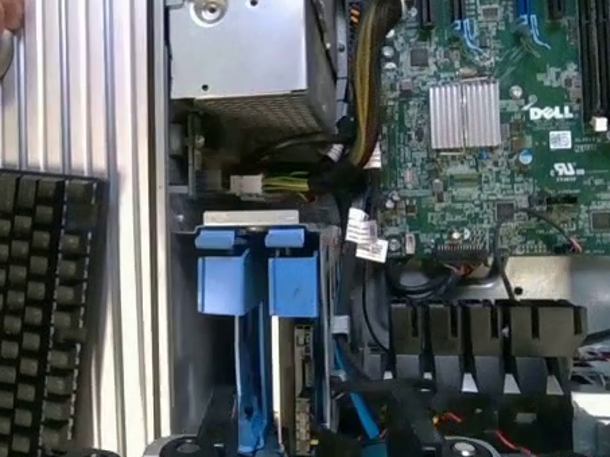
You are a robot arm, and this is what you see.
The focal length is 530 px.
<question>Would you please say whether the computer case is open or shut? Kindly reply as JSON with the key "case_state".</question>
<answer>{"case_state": "open"}</answer>
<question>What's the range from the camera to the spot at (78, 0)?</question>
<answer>41.1 centimeters</answer>
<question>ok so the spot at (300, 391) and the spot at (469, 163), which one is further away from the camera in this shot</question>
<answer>the spot at (469, 163)</answer>
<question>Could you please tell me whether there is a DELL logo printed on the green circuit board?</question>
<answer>Yes, there is.</answer>
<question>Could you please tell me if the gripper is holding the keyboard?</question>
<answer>No, it isn't.</answer>
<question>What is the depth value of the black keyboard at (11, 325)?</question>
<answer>38.7 centimeters</answer>
